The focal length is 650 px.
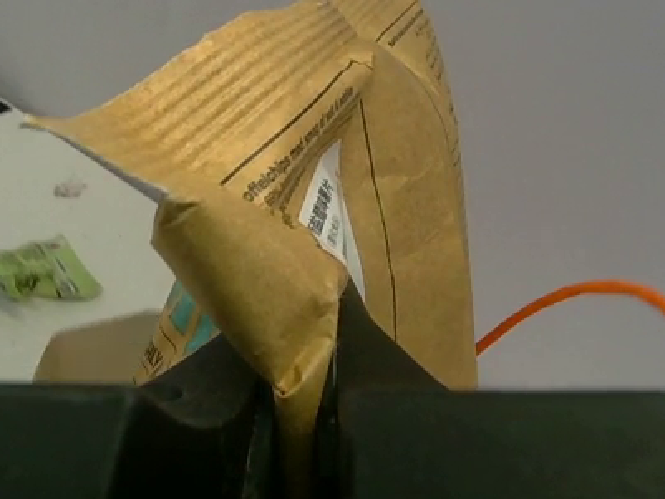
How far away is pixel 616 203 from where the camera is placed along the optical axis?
0.41 meters

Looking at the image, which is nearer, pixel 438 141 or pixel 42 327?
pixel 438 141

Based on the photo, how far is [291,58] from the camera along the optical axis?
117mm

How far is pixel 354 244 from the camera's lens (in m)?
0.14

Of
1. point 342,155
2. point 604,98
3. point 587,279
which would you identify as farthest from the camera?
point 587,279

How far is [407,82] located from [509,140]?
0.982ft

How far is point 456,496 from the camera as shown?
0.03 metres

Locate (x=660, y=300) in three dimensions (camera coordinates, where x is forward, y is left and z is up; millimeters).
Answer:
(432, -220, -34)

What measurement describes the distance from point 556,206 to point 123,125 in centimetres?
39.6

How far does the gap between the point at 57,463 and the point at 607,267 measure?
1.494 feet

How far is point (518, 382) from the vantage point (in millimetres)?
537

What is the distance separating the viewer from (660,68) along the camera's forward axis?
35.9cm

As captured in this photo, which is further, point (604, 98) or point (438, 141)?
point (604, 98)

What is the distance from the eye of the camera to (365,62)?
140mm

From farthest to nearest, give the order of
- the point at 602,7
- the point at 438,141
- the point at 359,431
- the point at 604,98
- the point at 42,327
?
the point at 42,327 > the point at 604,98 > the point at 602,7 > the point at 438,141 > the point at 359,431

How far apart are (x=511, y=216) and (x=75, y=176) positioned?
0.46 meters

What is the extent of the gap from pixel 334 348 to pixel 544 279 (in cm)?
41.0

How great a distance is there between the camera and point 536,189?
0.44 meters

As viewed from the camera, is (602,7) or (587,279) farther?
(587,279)

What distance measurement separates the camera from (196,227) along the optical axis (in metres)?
0.08

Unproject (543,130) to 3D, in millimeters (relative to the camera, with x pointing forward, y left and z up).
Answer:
(417, -137, 78)

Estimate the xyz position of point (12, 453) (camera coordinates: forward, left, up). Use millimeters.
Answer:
(33, 16, -10)

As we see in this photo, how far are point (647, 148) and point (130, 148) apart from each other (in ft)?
1.23
